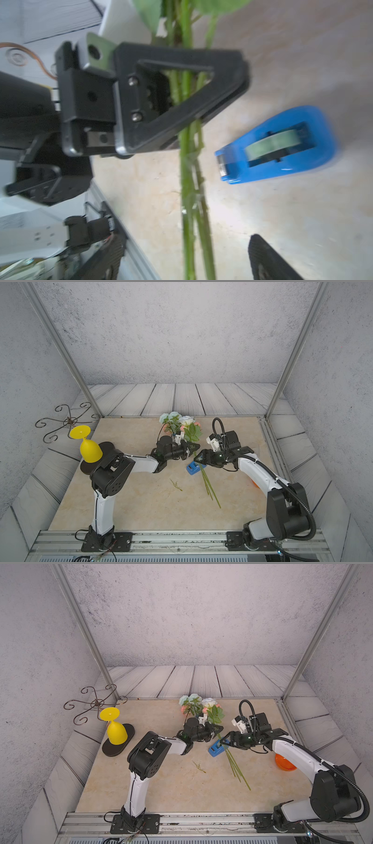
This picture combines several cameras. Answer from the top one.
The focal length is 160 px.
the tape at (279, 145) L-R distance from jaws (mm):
right 87
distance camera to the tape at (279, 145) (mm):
148
